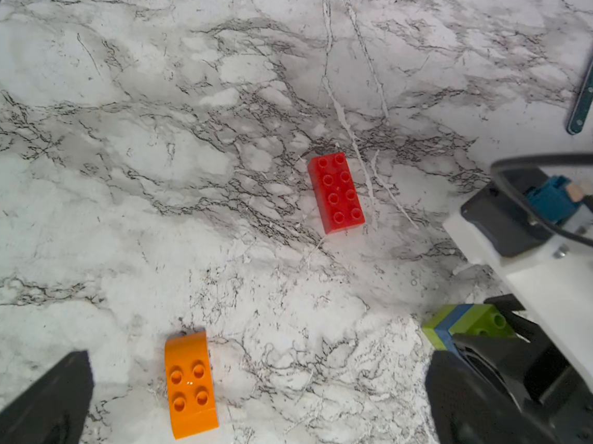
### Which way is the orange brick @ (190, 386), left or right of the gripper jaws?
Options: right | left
left

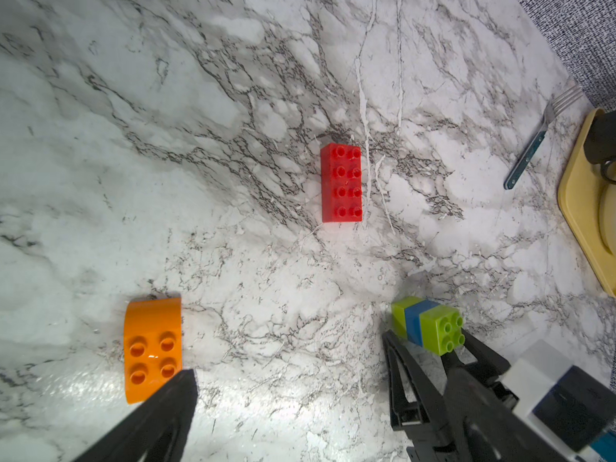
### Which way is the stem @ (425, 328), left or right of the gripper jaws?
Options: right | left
right

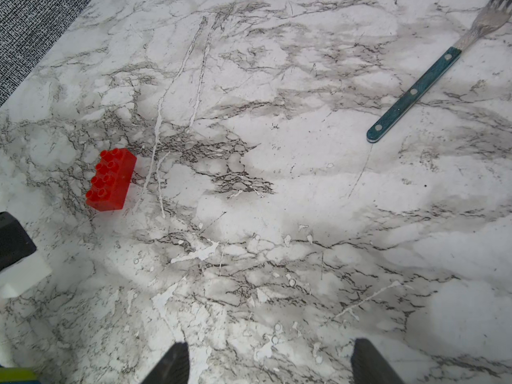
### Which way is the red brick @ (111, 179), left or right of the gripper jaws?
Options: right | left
left

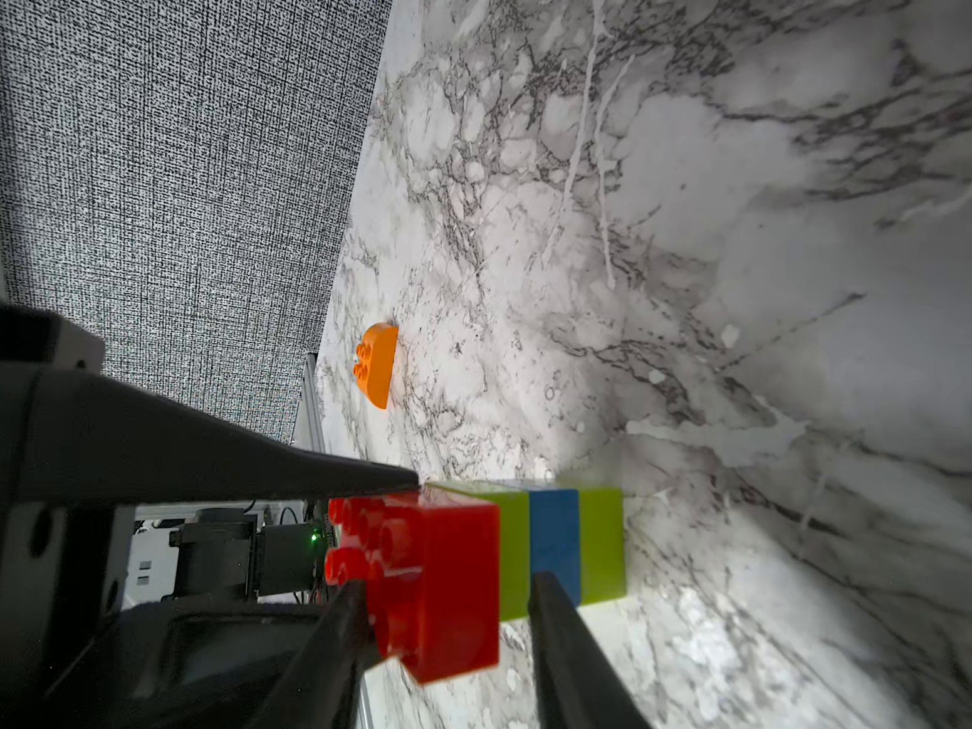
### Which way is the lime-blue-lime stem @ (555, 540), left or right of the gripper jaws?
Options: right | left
right

